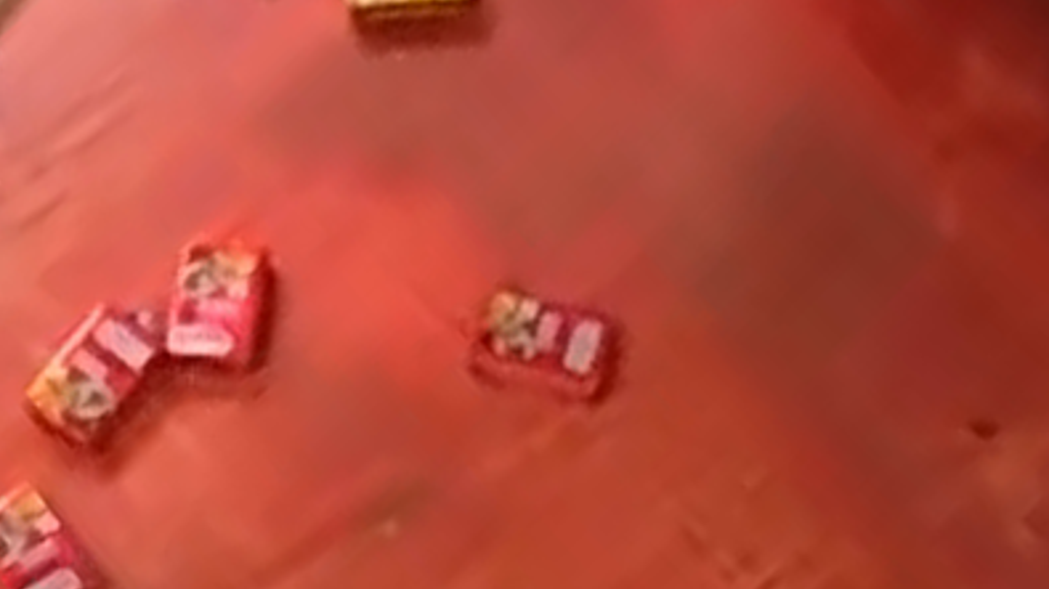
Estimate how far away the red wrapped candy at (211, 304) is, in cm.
40.9
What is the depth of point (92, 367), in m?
0.40
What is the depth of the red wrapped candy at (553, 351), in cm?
40.4
